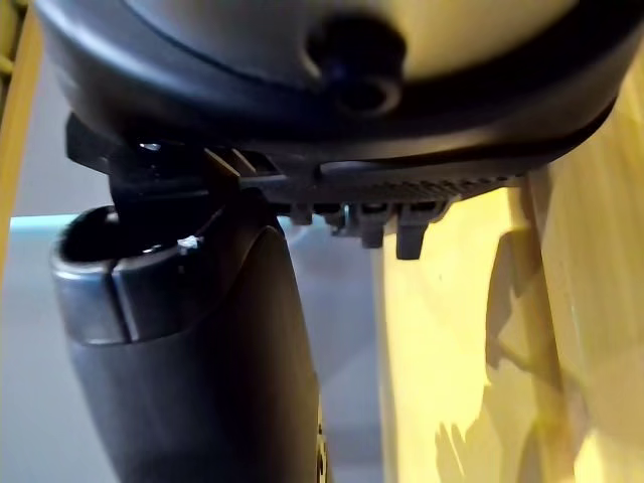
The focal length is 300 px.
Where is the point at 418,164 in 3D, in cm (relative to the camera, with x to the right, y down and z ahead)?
(1.8, -1.6, 6.0)

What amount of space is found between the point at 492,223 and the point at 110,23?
0.387 feet

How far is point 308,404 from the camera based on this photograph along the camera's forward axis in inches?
2.81

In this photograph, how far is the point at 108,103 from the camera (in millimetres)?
48

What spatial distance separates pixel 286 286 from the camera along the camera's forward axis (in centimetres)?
6.3

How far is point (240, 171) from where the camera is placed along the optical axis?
0.058 m

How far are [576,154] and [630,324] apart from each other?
0.141 ft

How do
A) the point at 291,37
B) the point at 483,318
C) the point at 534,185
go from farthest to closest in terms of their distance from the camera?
the point at 483,318 → the point at 534,185 → the point at 291,37

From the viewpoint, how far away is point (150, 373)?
0.157ft

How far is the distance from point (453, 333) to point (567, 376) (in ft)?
0.286

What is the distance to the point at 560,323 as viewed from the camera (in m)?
0.087

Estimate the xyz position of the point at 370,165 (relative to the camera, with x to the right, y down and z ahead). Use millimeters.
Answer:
(9, -17, 64)

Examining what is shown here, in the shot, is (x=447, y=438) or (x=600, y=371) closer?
(x=600, y=371)

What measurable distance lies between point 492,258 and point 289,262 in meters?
0.089

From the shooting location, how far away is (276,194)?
2.59 inches

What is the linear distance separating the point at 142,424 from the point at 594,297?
0.335ft

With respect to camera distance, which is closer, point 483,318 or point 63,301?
point 63,301

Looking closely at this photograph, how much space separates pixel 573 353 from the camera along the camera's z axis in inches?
3.25

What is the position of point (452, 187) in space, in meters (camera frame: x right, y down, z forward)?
(0.027, -0.013, 0.068)

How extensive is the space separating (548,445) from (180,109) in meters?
0.130

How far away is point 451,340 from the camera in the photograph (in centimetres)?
17.4

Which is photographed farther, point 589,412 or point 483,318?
point 483,318

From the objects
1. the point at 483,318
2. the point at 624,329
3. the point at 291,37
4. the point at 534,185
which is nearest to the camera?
the point at 291,37
